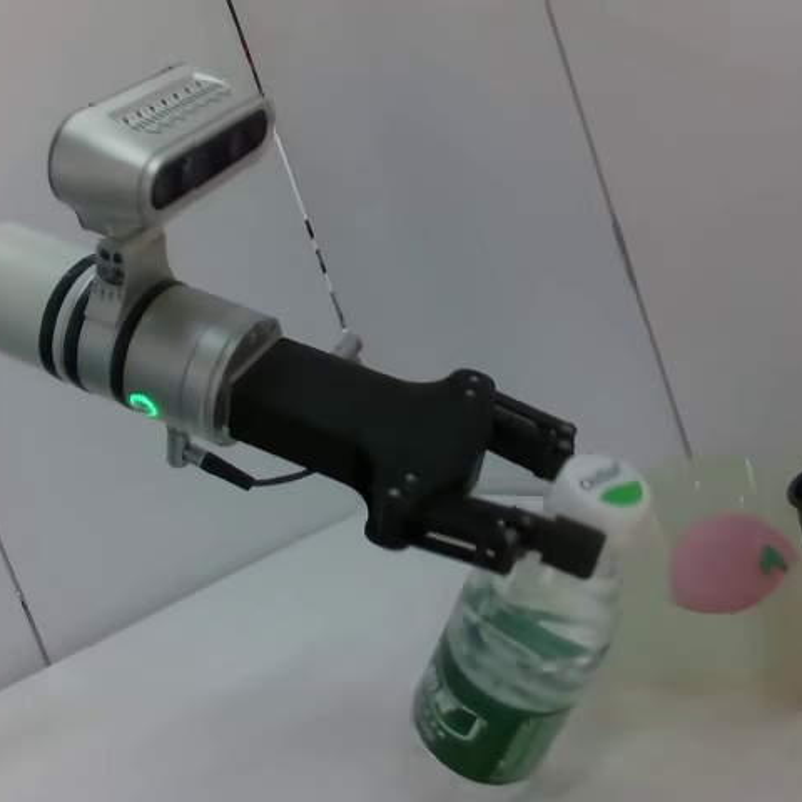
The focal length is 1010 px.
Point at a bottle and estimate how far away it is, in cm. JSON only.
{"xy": [523, 647], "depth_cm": 38.8}
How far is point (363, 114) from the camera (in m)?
0.915
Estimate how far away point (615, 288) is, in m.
0.744
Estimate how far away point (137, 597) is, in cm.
97.5
